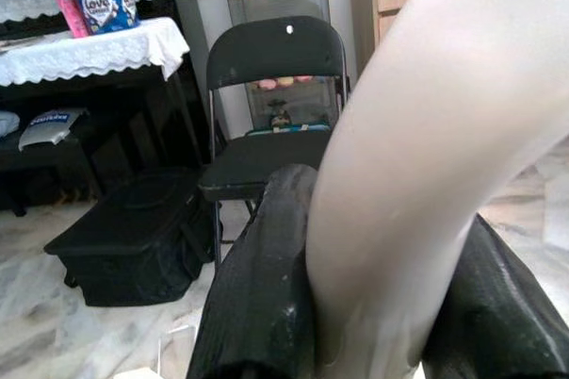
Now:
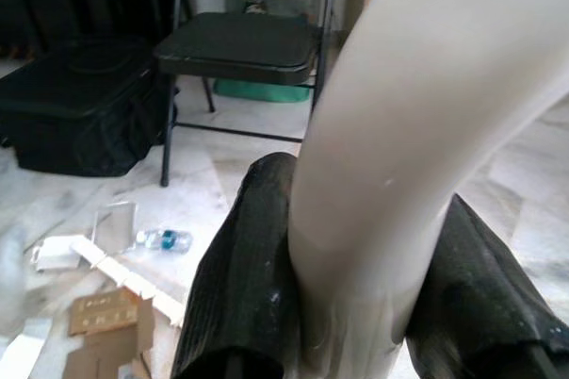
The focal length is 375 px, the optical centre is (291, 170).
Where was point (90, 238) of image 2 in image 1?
[156, 369]
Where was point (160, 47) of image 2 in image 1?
[203, 179]
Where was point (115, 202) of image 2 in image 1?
[175, 327]
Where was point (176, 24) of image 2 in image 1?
[214, 154]
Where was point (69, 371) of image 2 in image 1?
out of view
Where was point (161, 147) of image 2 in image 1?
[212, 264]
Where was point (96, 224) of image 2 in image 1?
[160, 354]
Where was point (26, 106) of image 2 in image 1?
[93, 249]
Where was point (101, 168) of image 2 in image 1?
[159, 295]
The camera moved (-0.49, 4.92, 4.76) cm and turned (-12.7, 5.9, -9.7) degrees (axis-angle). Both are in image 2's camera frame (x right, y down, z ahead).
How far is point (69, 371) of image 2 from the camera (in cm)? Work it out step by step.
Same point in image 1: out of view, so can't triangulate
Depth ≈ 69.3 cm
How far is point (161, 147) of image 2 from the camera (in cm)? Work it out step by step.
Same point in image 1: (212, 264)
Lens distortion: small
Without the rotation = (212, 264) rotated by (12.7, -5.9, 9.7) degrees = (165, 163)
Parallax in y = 163 − 147 = 16 px
Pixels from centre = 163 − 170 = -7 px
Depth = (focal length × move down − pixels from centre × move ahead) / parallax = (375 × 4.92 − (-7) × 4.76) / 16 = (1845 − (-33.32)) / 16 = 1878.32 / 16 = 117.4 cm
